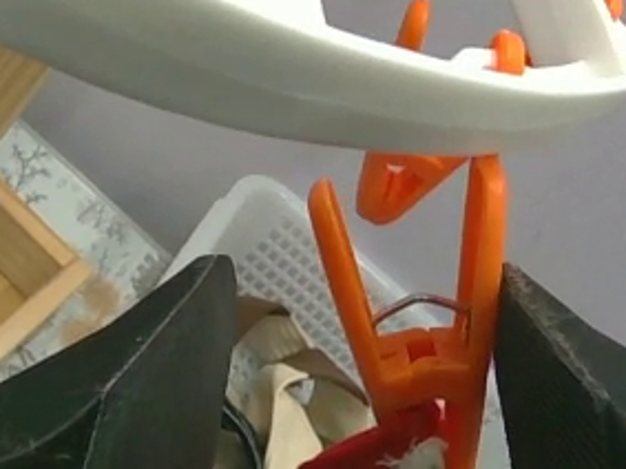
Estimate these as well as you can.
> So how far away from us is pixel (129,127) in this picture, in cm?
Maybe 69.5 centimeters.
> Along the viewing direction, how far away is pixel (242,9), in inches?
Somewhere near 3.3 inches.
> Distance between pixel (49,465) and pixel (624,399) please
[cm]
5.3 centimeters
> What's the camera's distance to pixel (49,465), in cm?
Looks like 7.1 centimeters.
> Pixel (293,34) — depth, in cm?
Roughly 8.9 centimeters from the viewpoint.
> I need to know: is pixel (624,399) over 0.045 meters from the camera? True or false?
true
